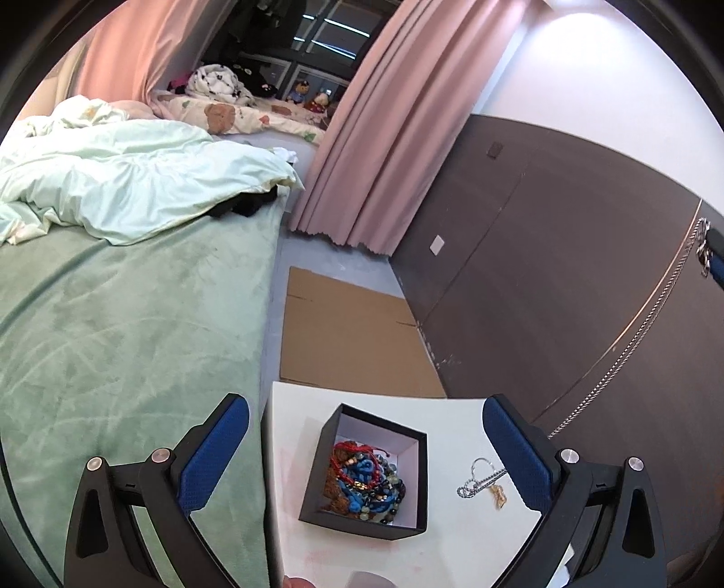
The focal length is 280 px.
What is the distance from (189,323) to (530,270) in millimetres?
1008

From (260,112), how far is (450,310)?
1.477 metres

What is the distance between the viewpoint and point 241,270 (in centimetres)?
45.2

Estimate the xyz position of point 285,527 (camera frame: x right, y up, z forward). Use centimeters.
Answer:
(-7.1, -19.3, 19.1)

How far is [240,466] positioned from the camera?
8.76 inches

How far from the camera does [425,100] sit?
3.758 ft

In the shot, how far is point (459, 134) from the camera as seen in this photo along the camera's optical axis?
1.403 meters

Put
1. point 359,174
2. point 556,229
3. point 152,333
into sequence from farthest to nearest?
point 359,174
point 556,229
point 152,333

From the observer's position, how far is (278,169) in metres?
0.651

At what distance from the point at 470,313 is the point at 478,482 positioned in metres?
0.874

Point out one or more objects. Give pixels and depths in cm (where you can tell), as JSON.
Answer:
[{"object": "flat cardboard sheet", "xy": [349, 335], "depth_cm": 115.2}, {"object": "green bed", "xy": [113, 317]}, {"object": "long silver chain necklace", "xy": [634, 344]}, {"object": "white table", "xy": [453, 416], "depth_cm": 40.0}, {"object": "black jewelry box", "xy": [369, 471], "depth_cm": 25.1}, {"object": "dark wall panel", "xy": [543, 253], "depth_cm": 82.0}]

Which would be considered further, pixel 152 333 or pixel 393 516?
pixel 152 333

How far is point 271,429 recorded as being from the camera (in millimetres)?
267

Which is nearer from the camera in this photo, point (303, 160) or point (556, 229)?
point (556, 229)

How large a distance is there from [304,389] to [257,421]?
0.240 ft

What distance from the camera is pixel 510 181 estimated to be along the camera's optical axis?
1.000 metres

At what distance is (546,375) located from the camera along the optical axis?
2.368ft

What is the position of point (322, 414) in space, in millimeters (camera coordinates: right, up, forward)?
(-49, -117, 312)
